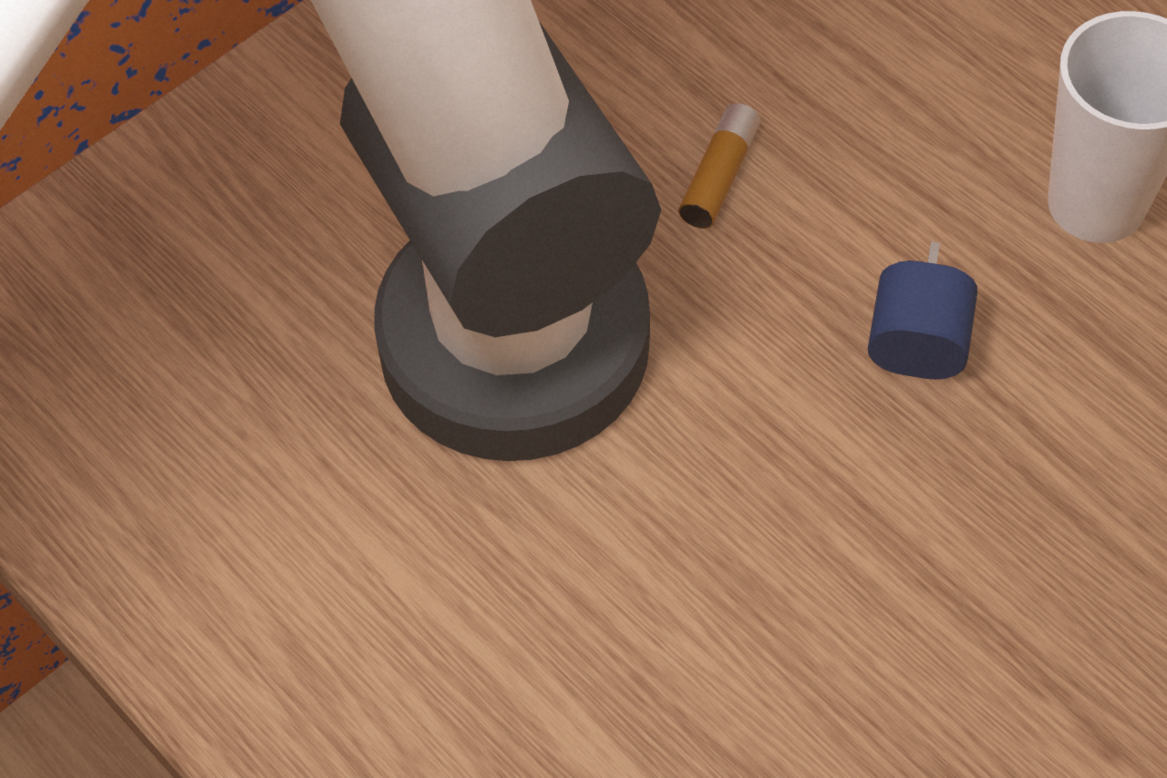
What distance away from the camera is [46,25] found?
0.635 metres

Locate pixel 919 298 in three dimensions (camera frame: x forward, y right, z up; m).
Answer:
(0.985, 0.150, 0.040)

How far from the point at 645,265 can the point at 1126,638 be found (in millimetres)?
280

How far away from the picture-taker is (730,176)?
1.055 m

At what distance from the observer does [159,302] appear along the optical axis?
1.041m

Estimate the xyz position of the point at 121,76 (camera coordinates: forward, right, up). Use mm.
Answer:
(1232, -257, 174)

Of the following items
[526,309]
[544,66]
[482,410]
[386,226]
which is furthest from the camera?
[386,226]

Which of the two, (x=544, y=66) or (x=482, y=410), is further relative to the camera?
(x=482, y=410)

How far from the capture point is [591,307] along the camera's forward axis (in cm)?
99.2

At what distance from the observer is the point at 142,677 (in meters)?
0.942

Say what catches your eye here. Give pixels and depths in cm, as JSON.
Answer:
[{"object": "battery", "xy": [719, 166], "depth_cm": 105.3}, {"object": "cup", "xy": [1099, 148], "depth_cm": 97.8}]

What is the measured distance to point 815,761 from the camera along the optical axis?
0.916 meters

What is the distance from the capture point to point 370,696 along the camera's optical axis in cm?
93.5

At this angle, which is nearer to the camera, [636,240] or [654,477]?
[636,240]

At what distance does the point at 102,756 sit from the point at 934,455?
80.3 centimetres

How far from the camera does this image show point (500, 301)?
2.905 feet

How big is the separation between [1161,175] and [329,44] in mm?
415

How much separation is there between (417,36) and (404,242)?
30.1 cm
